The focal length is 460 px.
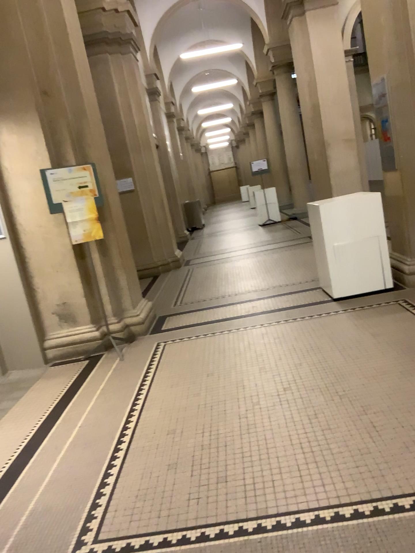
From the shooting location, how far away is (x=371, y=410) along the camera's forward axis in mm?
2568

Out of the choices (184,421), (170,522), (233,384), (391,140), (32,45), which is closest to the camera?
(170,522)

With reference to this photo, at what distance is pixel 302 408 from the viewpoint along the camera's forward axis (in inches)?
108

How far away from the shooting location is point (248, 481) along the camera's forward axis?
2189 millimetres

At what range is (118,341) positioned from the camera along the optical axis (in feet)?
15.6

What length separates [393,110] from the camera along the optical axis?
4.48 m

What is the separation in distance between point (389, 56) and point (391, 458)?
3861 mm

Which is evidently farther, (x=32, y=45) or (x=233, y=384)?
(x=32, y=45)

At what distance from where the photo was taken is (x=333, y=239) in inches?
182

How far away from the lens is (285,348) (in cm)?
374

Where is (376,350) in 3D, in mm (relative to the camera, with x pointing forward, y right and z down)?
(3350, 1213, 543)

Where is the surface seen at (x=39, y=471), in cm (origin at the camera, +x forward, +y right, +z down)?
(263, -96, 111)

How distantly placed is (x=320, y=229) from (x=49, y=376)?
118 inches

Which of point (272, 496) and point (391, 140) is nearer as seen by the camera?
point (272, 496)

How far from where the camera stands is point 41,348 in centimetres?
456

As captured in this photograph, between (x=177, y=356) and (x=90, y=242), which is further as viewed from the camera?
(x=90, y=242)

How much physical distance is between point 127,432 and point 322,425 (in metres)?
1.19

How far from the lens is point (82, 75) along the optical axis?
4.53 metres

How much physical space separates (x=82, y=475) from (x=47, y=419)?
892 mm

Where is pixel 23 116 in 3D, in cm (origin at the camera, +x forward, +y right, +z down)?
(430, -171, -147)

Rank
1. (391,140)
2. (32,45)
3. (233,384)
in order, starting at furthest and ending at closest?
1. (391,140)
2. (32,45)
3. (233,384)

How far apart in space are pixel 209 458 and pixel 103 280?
2.75m

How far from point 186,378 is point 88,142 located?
8.46 ft
